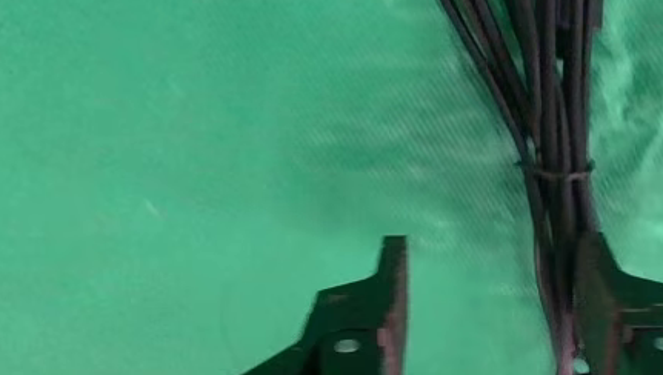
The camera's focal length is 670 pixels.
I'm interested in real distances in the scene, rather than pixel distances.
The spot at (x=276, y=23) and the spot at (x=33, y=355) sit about eleven centimetres from each other.
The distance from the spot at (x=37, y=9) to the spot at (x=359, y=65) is seven centimetres.
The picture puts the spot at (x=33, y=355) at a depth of nineteen centimetres.
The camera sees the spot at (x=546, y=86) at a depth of sixteen centimetres.
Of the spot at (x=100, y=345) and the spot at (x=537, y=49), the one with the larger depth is the spot at (x=100, y=345).
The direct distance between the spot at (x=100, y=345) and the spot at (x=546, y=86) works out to thirteen centimetres.
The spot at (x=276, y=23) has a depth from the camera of seventeen centimetres.
